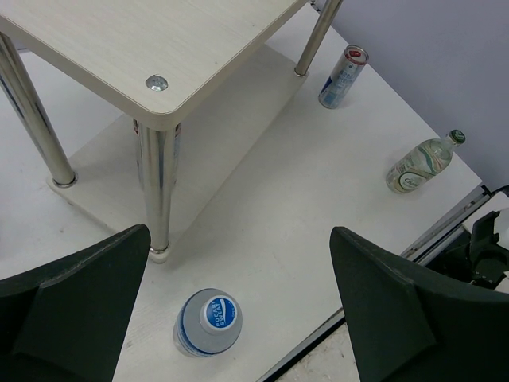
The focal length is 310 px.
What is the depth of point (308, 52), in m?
0.589
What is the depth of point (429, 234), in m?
0.621
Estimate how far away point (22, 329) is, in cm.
6.8
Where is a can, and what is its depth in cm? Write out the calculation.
Position in the image: (354, 59)
Opposite edges: (326, 107), (360, 48)
Size in the image = √((360 - 326)² + (107 - 48)²) = 68 px
Real size ≈ 13.6 cm
Distance from the camera = focal length × real size / size in the image = 310 × 13.6 / 68 = 62.0 cm
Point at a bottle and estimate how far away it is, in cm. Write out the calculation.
Position in the image: (426, 161)
Opposite edges: (388, 186), (464, 135)
Size in the image = √((464 - 388)² + (186 - 135)²) = 92 px
Real size ≈ 16.6 cm
Distance from the camera = focal length × real size / size in the image = 310 × 16.6 / 92 = 55.9 cm
